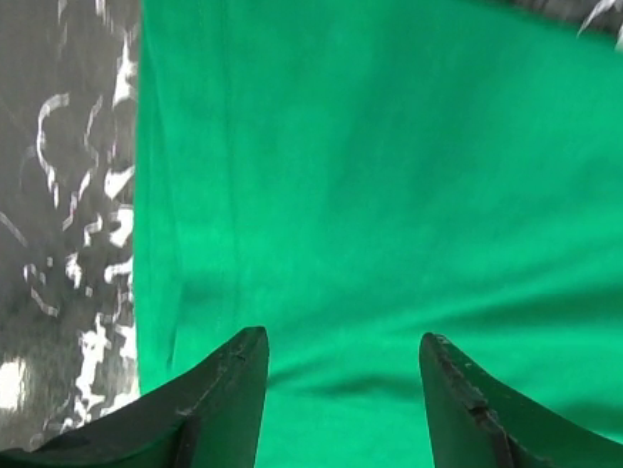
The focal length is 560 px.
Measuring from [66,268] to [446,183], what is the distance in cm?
14.6

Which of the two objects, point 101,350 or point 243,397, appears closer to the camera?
point 243,397

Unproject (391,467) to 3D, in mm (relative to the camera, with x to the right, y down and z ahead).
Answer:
(38, 110, 253)

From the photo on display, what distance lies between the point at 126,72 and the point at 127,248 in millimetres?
65

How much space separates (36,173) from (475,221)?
0.15 meters

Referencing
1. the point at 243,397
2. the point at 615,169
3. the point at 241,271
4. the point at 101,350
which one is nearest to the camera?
the point at 243,397

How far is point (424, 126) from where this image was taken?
16.9 cm

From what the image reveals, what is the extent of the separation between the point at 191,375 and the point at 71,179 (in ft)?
0.38

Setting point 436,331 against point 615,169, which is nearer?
point 615,169

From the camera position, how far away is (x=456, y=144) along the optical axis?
170 mm

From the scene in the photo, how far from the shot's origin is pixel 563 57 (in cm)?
15.5

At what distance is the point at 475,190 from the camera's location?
17.5 cm

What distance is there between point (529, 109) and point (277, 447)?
7.19 inches

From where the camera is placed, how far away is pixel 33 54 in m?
0.18

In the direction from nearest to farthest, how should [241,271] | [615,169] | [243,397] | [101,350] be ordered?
[243,397]
[615,169]
[241,271]
[101,350]

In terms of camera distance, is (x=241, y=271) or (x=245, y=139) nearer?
(x=245, y=139)

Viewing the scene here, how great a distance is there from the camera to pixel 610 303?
0.616ft

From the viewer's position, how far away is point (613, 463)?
2.48 inches

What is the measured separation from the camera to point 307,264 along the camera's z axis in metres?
0.20

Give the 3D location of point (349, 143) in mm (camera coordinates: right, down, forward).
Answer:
(12, -28, 175)

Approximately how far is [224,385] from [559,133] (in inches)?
4.87

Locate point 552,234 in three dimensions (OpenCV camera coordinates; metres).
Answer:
(0.079, 0.000, 0.178)

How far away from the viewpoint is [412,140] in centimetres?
17.1
